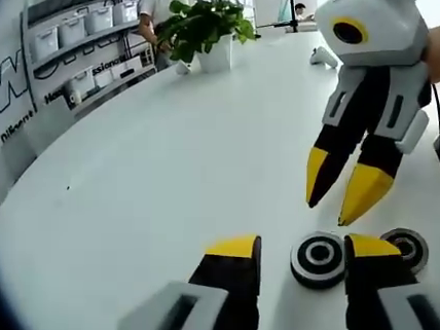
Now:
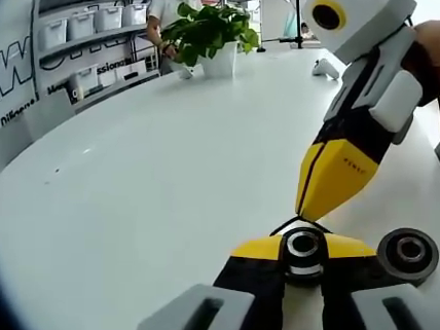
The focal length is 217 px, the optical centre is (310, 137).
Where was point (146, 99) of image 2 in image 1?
[146, 100]
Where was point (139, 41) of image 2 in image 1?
[132, 37]
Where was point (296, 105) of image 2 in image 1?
[297, 100]
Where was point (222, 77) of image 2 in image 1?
[220, 70]
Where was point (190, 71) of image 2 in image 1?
[187, 66]
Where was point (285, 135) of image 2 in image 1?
[289, 135]
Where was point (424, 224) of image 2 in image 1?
[422, 223]
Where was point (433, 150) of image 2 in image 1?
[432, 145]
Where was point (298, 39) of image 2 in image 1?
[293, 23]
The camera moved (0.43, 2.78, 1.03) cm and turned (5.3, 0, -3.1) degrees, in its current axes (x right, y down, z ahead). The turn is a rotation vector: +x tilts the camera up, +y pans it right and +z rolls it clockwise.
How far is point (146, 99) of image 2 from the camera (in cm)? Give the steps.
Same point in image 1: (146, 100)
Lens distortion: too large to triangulate
Depth by eye ≈ 54.7 cm
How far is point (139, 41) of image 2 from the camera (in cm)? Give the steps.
Same point in image 1: (132, 37)
Lens distortion: too large to triangulate
Depth by eye ≈ 191.7 cm
